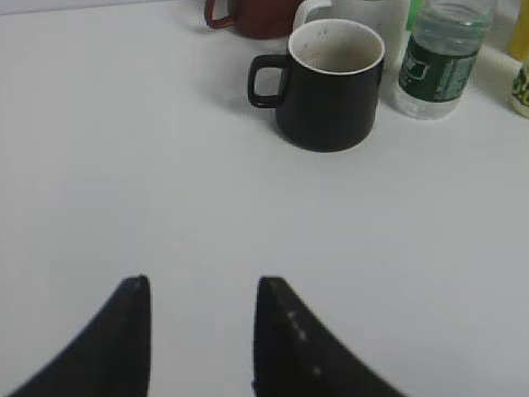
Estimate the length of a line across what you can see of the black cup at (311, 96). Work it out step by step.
Physical span ≈ 11.8 cm
Edge pixels: (303, 148), (324, 19)
Span in pixels = sqrt((324 - 303)^2 + (148 - 19)^2) = 131 px
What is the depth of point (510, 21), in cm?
61.6
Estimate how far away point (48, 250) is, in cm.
42.6
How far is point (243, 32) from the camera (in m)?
0.622
